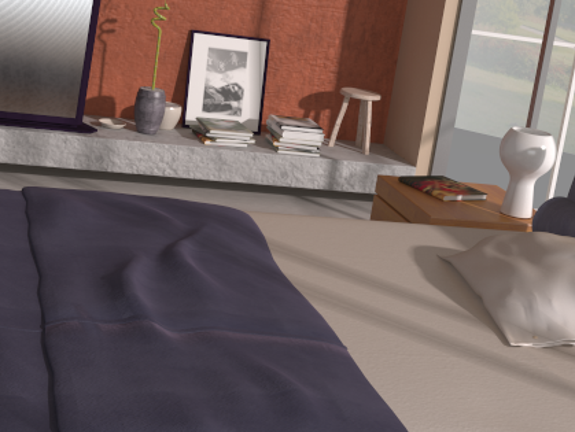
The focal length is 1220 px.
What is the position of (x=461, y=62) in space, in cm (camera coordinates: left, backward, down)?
(-97, -672, -86)

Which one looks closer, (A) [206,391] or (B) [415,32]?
(A) [206,391]

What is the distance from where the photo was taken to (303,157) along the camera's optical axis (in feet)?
21.9

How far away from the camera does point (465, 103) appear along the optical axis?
79.1ft

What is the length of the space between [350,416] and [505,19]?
21695mm

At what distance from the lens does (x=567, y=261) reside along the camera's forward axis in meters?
3.50

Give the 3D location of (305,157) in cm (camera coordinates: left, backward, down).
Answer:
(-10, -668, -32)

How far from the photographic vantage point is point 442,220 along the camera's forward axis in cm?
456

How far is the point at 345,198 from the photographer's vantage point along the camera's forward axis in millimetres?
7050

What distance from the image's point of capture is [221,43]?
694 centimetres

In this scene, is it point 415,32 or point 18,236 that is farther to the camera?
point 415,32

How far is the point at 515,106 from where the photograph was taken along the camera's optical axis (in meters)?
23.7

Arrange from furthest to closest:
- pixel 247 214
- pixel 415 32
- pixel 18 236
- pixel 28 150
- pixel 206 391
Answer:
1. pixel 415 32
2. pixel 28 150
3. pixel 247 214
4. pixel 18 236
5. pixel 206 391

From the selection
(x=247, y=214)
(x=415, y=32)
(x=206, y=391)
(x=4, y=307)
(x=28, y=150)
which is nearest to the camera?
(x=206, y=391)

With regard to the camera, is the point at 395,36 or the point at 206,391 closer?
the point at 206,391

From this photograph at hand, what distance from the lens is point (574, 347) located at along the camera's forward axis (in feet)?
10.9

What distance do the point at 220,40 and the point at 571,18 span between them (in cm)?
1727

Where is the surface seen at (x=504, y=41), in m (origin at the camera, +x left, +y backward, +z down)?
(-4.26, -23.58, -3.42)

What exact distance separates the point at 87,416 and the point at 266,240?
154 centimetres

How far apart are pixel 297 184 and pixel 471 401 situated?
392 centimetres

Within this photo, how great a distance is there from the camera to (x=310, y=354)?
2.94 meters

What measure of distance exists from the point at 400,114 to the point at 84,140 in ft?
6.25

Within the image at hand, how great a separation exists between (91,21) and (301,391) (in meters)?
4.05
